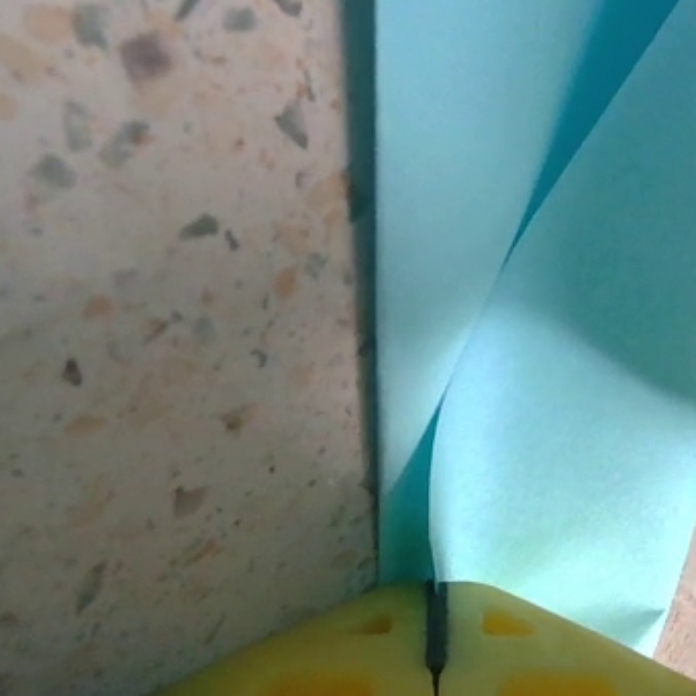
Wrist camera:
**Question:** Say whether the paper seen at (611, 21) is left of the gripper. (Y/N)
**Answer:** N

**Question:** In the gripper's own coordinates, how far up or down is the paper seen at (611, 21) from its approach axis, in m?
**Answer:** 0.065 up

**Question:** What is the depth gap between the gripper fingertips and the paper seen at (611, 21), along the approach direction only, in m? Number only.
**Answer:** 0.016

